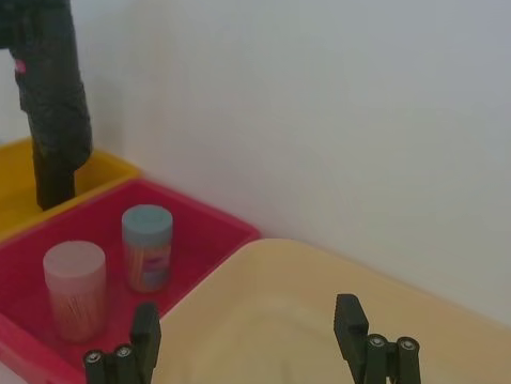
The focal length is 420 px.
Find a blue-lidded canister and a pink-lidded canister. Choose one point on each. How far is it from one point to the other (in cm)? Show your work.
Blue-lidded canister: pixel (146, 224), depth ≈ 40.0 cm
Pink-lidded canister: pixel (75, 263), depth ≈ 34.1 cm
Offset in the image plane ≈ 5.6 cm
Depth offset = 40.0 - 34.1 = 5.9 cm
Distance = √(offset in the image plane² + depth offset²) = √(5.6² + 5.9²) = 8.1 cm
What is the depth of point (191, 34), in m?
0.413
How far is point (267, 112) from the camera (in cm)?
40.1
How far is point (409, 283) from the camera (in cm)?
38.7
